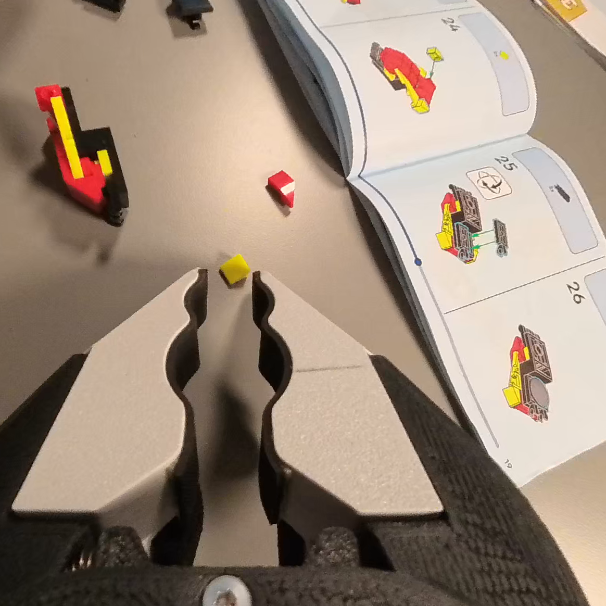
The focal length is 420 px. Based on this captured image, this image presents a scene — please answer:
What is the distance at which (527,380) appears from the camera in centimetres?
18.0

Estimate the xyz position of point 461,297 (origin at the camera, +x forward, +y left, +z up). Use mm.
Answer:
(180, -59, 2)

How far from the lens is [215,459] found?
0.442 feet

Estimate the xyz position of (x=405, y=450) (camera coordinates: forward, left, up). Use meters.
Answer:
(0.077, -0.017, -0.026)

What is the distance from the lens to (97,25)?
0.571 feet

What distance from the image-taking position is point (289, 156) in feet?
0.602

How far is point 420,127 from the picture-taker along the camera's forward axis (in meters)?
0.193

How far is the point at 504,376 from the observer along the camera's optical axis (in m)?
0.177

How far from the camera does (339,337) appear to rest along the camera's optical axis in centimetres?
10.4

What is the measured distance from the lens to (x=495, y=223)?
195 millimetres

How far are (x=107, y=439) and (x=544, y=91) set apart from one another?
0.889ft

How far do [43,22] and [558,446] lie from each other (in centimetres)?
27.1

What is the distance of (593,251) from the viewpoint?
0.211 m

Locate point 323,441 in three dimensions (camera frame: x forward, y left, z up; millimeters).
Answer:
(76, -3, -25)
